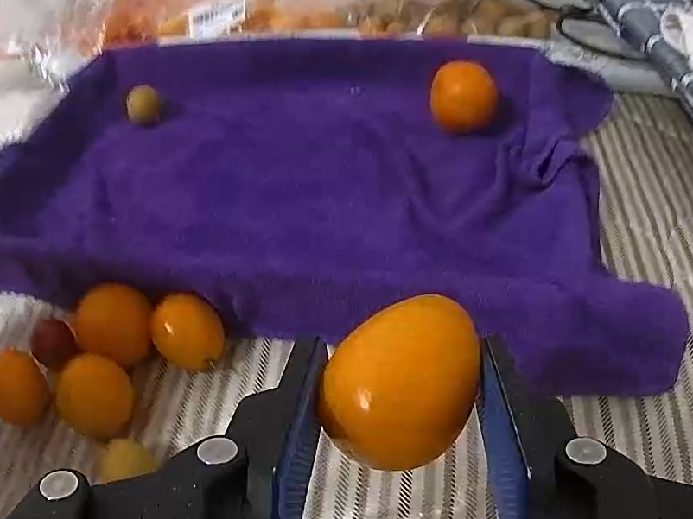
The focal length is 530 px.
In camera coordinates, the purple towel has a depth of 0.287 m.
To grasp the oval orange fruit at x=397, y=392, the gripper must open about 0.030 m.
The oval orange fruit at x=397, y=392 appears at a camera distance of 0.097 m.
